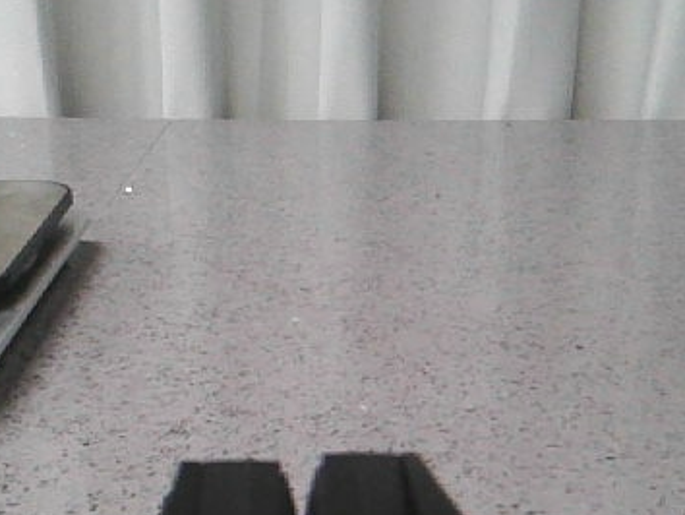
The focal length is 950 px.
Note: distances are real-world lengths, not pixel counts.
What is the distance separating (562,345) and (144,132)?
0.443m

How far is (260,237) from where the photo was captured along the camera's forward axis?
1.694 feet

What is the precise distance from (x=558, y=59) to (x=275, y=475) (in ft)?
2.351

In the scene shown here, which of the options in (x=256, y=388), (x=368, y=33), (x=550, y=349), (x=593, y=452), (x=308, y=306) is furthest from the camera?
(x=368, y=33)

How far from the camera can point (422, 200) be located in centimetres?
58.4

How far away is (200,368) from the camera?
373mm

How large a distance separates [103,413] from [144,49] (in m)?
0.504

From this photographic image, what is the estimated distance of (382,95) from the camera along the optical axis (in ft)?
2.615

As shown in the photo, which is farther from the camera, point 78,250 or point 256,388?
point 78,250

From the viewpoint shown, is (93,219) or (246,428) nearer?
(246,428)

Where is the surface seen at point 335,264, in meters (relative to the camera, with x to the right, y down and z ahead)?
(-0.004, 0.003, 0.481)

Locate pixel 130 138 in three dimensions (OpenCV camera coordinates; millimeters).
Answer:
(-162, -91, 722)

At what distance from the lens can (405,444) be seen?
32.6 centimetres

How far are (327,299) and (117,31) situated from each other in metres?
0.434

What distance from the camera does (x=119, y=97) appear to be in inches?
31.39

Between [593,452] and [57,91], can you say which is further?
[57,91]

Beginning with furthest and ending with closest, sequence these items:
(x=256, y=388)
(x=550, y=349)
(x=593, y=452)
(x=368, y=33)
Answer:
(x=368, y=33) → (x=550, y=349) → (x=256, y=388) → (x=593, y=452)

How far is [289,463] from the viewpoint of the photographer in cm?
31.2

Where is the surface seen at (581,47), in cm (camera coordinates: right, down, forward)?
(19.1, -16.9, 78.7)

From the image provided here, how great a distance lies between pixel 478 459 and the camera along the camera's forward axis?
0.319 meters

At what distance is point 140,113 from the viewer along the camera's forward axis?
0.798 meters

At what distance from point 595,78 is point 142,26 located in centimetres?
37.0

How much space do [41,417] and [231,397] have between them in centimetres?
6.9
